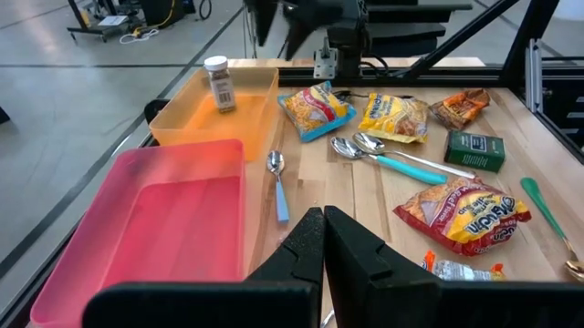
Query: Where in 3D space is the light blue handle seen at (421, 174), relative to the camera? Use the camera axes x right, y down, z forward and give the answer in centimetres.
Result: (19.3, 1.2, 44.9)
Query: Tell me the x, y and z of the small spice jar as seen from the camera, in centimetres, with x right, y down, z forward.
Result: (-15.5, -20.5, 58.3)
